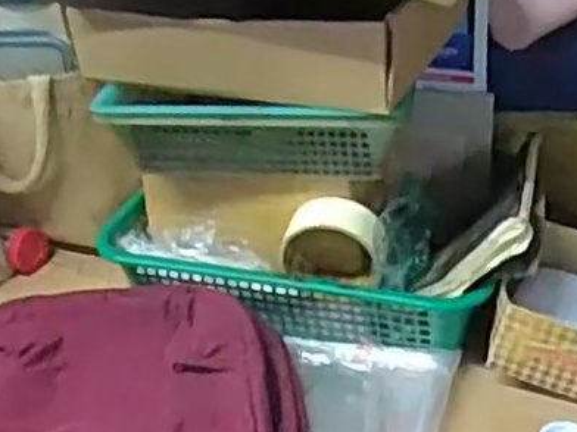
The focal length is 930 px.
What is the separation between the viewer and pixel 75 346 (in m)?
0.769

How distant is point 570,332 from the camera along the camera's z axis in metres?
0.696

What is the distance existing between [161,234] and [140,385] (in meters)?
0.165

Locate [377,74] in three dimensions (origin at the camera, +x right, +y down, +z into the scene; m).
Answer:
(0.063, -0.100, 0.657)

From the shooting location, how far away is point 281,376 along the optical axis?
69.0cm

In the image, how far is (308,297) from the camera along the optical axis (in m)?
0.781

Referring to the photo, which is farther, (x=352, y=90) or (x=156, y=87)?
(x=156, y=87)

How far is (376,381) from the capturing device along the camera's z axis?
72.5 centimetres

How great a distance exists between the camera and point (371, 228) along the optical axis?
2.416 ft

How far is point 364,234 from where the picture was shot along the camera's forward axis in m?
0.735

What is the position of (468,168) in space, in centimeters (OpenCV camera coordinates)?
(17.1, -4.5, 88.3)

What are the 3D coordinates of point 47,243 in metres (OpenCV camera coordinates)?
(-0.249, 0.028, 0.971)

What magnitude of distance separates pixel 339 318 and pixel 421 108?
8.74 inches

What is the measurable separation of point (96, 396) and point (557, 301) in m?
0.388

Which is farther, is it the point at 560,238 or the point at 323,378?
the point at 560,238

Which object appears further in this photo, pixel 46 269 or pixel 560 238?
pixel 46 269

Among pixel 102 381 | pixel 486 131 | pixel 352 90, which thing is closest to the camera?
pixel 352 90

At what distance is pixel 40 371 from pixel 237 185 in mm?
218

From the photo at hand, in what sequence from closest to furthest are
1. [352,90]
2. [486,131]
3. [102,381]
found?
[352,90] → [102,381] → [486,131]

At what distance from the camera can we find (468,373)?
747 mm

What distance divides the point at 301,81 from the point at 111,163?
0.938 feet

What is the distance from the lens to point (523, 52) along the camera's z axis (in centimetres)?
84.0

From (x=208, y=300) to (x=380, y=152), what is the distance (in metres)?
0.196
